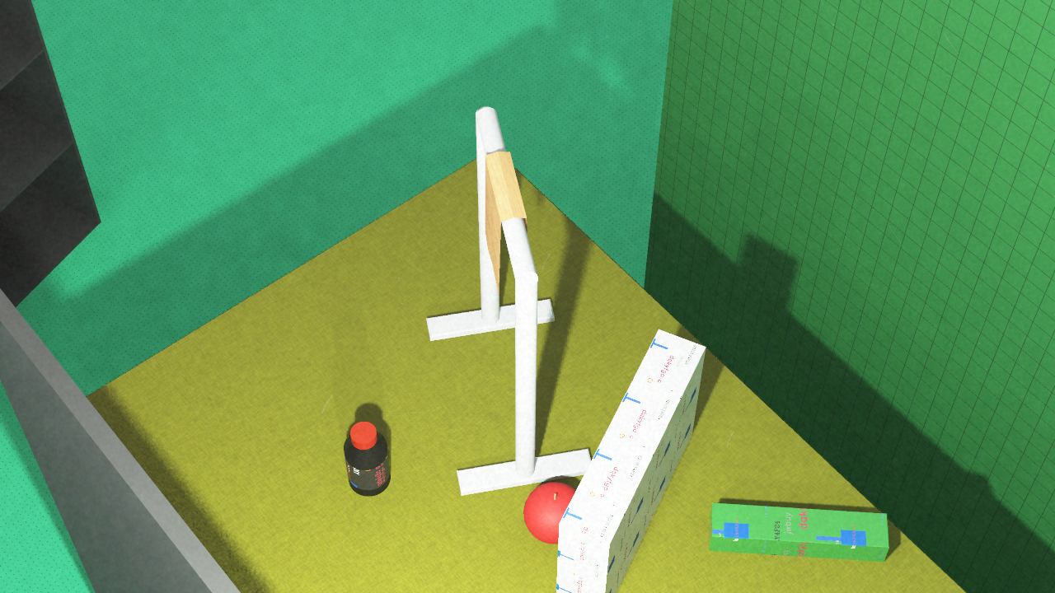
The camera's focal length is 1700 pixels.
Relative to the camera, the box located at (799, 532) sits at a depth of 1.95 m.
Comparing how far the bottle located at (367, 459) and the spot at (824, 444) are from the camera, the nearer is the bottle located at (367, 459).
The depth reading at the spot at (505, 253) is 2.23 m.
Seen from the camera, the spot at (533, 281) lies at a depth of 1.72 m.
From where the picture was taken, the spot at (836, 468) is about 2.76 m away.
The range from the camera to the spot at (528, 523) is 1.95 m.
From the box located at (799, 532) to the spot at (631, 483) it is 0.25 m.
